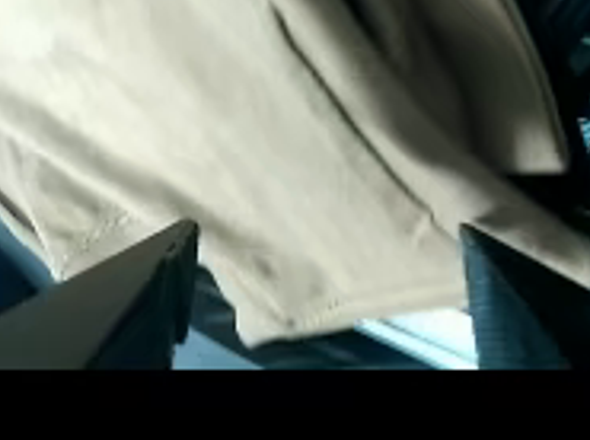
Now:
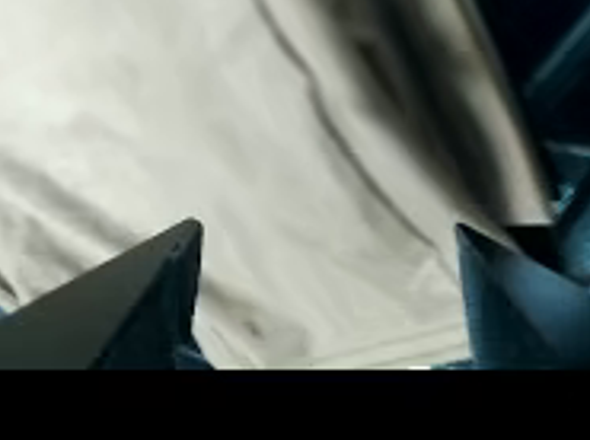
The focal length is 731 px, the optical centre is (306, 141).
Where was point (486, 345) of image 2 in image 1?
on the gripper
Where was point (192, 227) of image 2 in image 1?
on the gripper
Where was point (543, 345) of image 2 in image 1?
on the gripper
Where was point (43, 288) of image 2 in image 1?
[66, 229]
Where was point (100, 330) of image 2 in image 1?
on the gripper
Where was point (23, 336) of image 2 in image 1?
on the gripper
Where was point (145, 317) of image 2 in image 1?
on the gripper
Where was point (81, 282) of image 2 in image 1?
on the gripper
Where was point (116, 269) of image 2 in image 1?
on the gripper
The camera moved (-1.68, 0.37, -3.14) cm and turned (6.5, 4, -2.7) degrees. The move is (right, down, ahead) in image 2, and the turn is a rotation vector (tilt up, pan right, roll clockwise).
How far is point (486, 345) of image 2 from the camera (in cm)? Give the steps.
Same point in image 1: it moves with the camera, so can't triangulate
Depth by eye ≈ 14.6 cm
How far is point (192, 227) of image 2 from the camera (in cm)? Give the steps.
Same point in image 1: it moves with the camera, so can't triangulate
Depth by eye ≈ 16.0 cm
